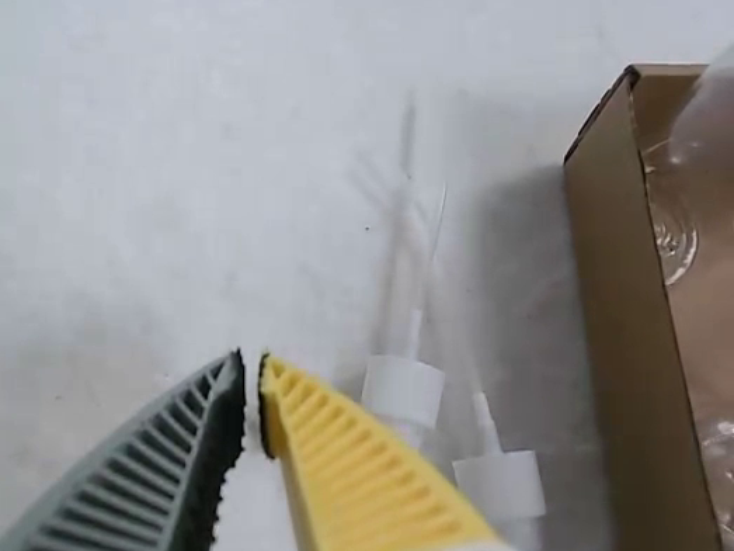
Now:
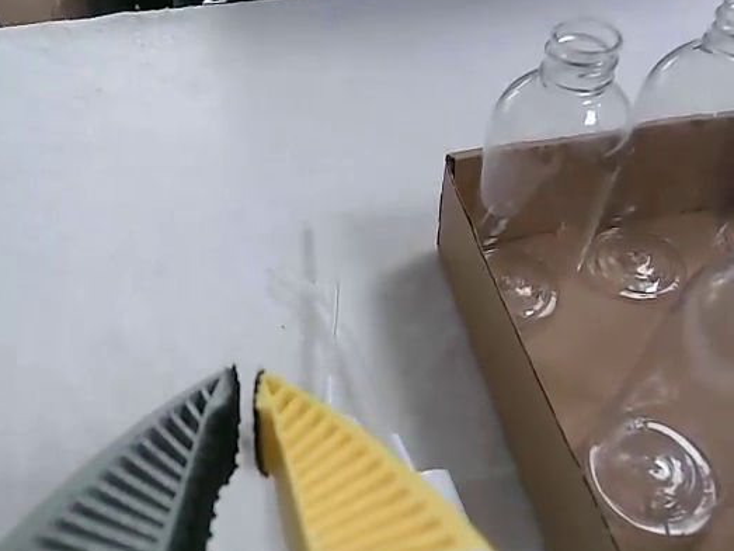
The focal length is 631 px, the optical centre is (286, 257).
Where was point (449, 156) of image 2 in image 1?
[632, 68]
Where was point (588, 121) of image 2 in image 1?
out of view
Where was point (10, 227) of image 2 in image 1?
[47, 27]
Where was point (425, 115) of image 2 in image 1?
out of view
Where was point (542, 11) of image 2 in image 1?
out of view
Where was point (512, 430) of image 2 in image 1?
[615, 414]
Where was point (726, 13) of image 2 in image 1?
out of view
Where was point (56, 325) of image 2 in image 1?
[100, 172]
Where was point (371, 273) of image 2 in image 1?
[480, 180]
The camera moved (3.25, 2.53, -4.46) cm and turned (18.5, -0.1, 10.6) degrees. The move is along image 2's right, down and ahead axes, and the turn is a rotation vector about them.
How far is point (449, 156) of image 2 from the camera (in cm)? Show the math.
Match in image 1: (632, 68)
Lens distortion: small
With the camera's turn undone = (632, 68) rotated by (-18.5, 0.1, -10.6) degrees = (594, 219)
Shift in x = 594 - 449 = 145 px
Pixels from centre = 594 - 286 = 308 px
Depth = (focal length * move right - pixels from centre * move ahead) / shift = (631 * 3.25 - 308 * (-4.46)) / 145 = (2050.75 - (-1373.68)) / 145 = 3424.43 / 145 = 23.6 cm
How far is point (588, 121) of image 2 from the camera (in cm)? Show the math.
Match in image 1: out of view, so can't triangulate
Depth by eye: about 18.0 cm
